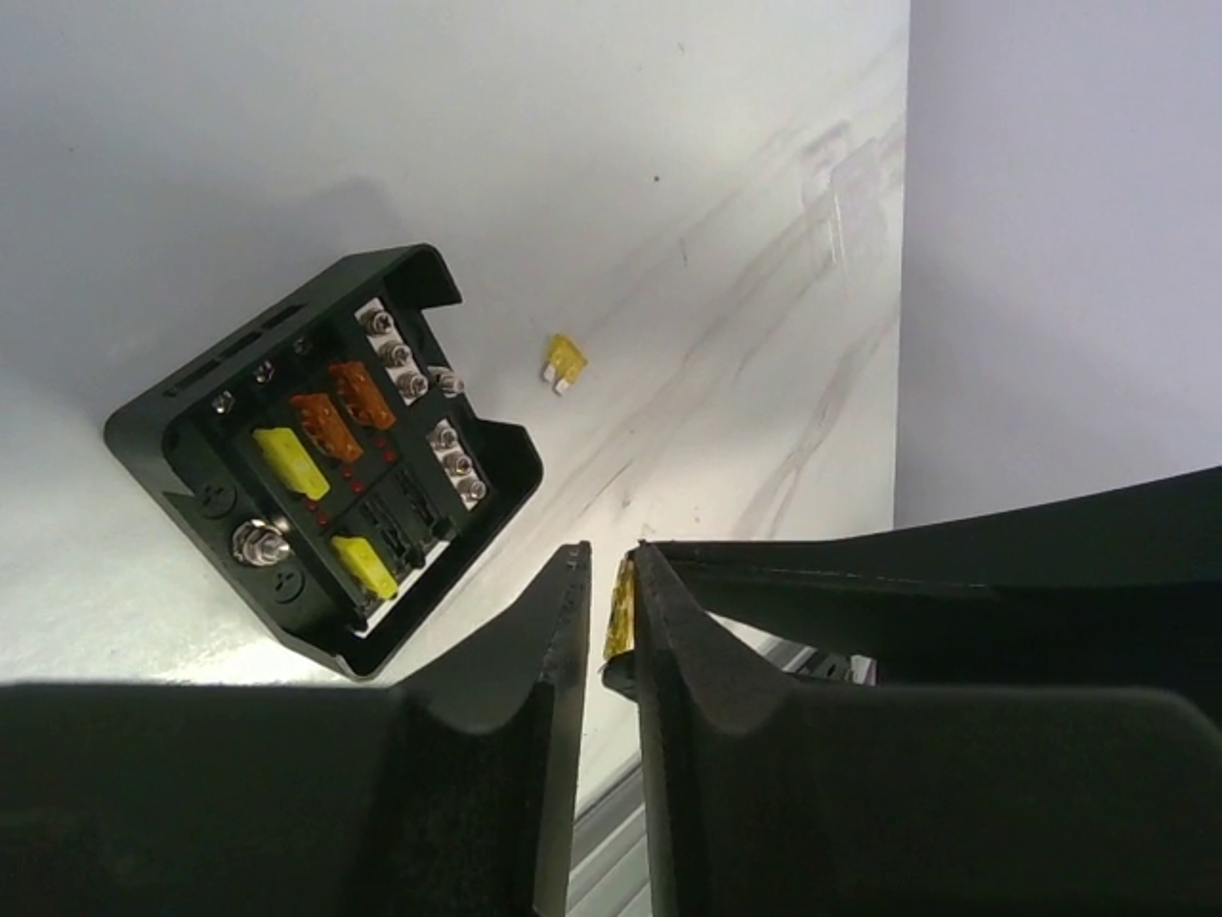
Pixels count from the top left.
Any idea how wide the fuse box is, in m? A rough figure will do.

0.09 meters.

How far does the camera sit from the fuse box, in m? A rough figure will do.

0.19 meters.

